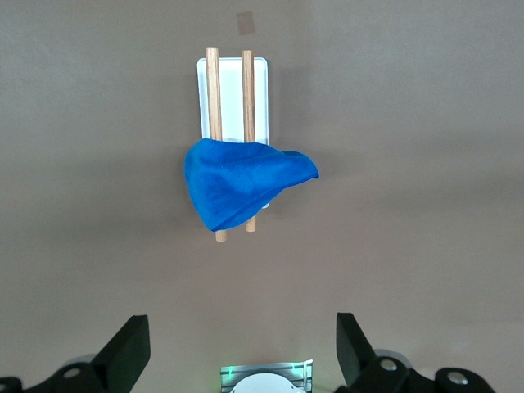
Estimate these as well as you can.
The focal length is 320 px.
**Question:** The blue towel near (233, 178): offset from the fingertips, in the hand frame?
**Answer:** left: 28 mm, up: 69 mm, forward: 236 mm

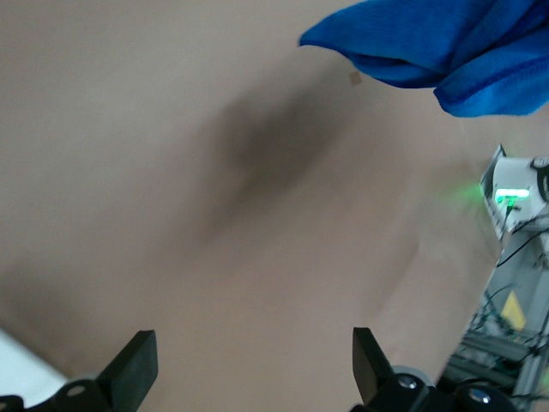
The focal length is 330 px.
**Question:** The blue towel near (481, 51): offset from the fingertips, in the hand frame?
**Answer:** right: 174 mm, up: 180 mm, forward: 116 mm

